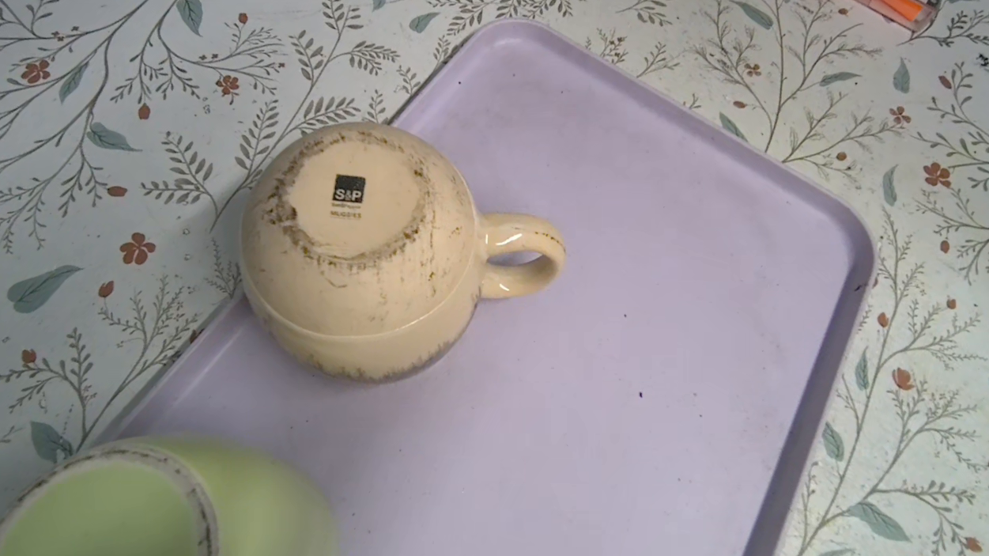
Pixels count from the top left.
Q1. Does the beige mug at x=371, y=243 measure wider than 4 centimetres? (Y/N)
A1. Y

Q2. Going by the image alone, is the lilac tray at x=587, y=456 on the right or the left of the beige mug?
A2. right

Q3. Looking from the lilac tray at x=587, y=456 in the image, is the beige mug up or down?
A3. up

